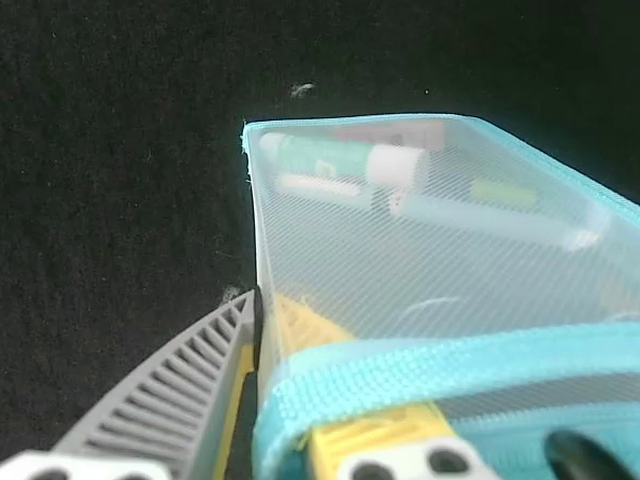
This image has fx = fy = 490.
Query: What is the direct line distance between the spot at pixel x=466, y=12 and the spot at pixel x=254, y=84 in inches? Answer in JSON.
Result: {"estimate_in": 5.0}
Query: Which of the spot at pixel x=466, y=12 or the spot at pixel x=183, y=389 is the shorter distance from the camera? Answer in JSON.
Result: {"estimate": "spot at pixel x=183, y=389"}
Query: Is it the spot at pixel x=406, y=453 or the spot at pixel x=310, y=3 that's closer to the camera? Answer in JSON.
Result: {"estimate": "spot at pixel x=406, y=453"}
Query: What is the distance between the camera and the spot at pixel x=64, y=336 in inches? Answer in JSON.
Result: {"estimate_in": 11.1}
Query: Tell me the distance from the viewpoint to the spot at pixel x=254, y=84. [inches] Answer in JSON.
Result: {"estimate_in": 10.8}
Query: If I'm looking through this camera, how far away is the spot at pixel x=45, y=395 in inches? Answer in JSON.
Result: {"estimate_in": 11.1}
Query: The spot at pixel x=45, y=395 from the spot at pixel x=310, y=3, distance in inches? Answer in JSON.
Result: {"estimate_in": 10.7}
